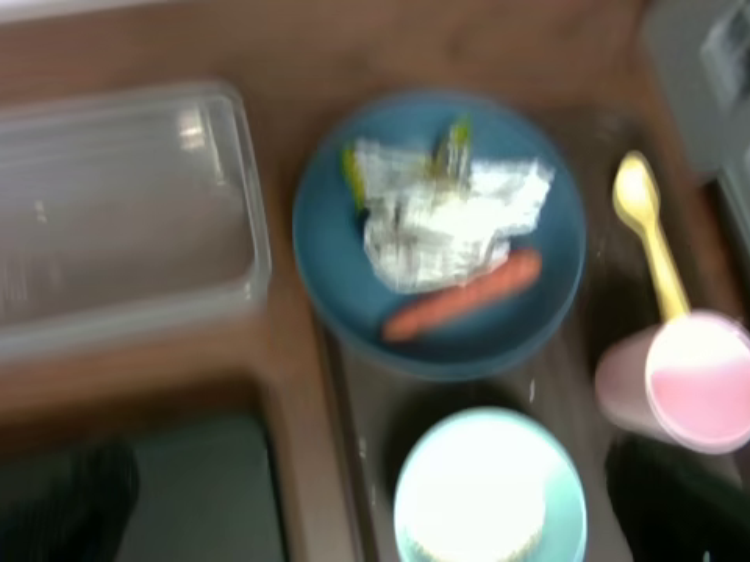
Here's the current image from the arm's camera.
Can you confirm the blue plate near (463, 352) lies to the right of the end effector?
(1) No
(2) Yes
2

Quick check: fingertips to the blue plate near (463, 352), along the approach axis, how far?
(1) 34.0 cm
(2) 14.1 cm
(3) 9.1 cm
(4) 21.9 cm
4

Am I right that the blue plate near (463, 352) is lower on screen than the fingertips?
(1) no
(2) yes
1

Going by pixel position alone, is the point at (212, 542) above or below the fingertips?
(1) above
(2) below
2

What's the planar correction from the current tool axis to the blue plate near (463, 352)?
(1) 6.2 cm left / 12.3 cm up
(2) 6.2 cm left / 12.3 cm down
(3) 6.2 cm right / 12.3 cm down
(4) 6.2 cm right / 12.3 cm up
3

